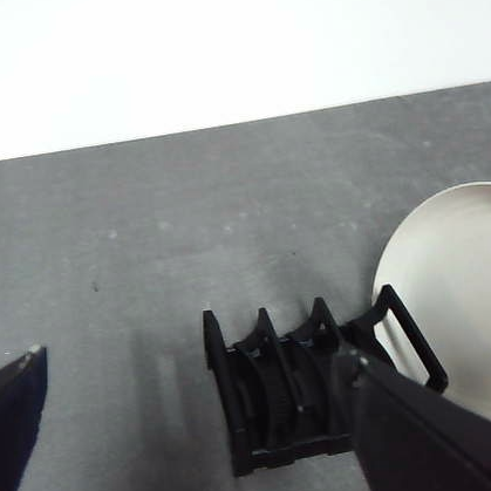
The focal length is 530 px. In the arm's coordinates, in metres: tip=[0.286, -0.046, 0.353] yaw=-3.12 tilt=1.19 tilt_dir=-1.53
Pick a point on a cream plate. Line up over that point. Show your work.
Cream plate: at (470, 295)
Going straight down, the gripper lands: below the picture
Offset right in the picture ≈ 0.231 m
Offset up in the picture ≈ 0.242 m
Picture right, in the arm's axes = (cos(yaw), sin(yaw)) = (cos(-3.12), sin(-3.12)) = (-1.000, -0.022)
Picture up, in the arm's axes = (-sin(yaw), cos(yaw)) = (0.022, -1.000)
Move = offset right * picture right + offset up * picture up = 0.231 * (-1.000, -0.022) + 0.242 * (0.022, -1.000) = (-0.226, -0.247) m
Goal = tip + move = (0.286, -0.046) + (-0.226, -0.247) = (0.060, -0.293) m
Distance to move = sqrt((-0.226)^2 + (-0.247)^2) = 0.335 m
Lined up already (within 0.02 m)? 0.335 >= 0.02, so no
